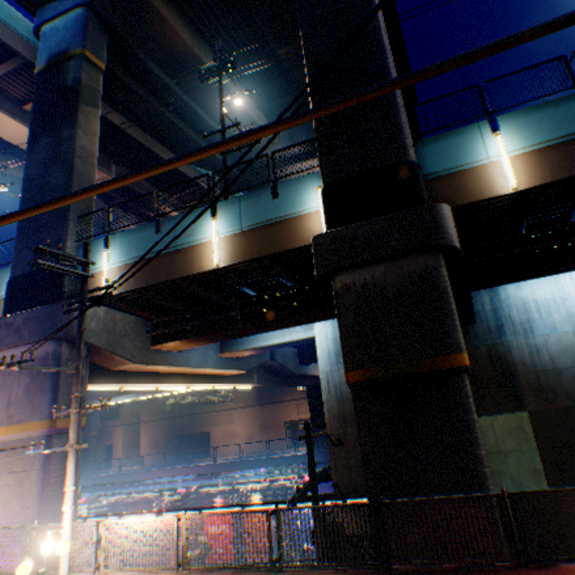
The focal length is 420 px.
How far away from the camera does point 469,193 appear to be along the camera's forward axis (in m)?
11.8

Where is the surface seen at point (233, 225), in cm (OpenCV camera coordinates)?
(-186, -229, 1517)

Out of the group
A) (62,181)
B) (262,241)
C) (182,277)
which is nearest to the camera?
(262,241)

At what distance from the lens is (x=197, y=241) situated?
15.7m

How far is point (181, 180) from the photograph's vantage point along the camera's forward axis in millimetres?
37914

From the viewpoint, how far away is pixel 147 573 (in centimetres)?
1130

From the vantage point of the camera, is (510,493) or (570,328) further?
(570,328)

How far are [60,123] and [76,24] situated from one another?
582 cm

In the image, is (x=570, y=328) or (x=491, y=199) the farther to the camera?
(x=570, y=328)

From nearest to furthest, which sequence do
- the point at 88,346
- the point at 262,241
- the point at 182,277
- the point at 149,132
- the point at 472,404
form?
1. the point at 472,404
2. the point at 262,241
3. the point at 182,277
4. the point at 88,346
5. the point at 149,132

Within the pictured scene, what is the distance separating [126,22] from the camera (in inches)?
854

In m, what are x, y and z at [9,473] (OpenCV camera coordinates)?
(-9.48, 6.30, 16.11)

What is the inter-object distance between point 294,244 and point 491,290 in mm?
10847

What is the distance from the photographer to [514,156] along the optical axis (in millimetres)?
11455

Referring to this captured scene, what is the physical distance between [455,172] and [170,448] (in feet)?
205

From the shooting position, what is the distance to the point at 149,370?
21.3m

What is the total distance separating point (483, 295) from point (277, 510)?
14.0 m

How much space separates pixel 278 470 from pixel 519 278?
19.0 metres

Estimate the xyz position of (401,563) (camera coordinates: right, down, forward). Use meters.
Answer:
(2.33, 5.48, 8.70)

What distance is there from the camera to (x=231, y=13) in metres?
23.1

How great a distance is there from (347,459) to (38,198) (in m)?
18.3

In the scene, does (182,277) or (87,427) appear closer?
(182,277)

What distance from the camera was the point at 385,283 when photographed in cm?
1161
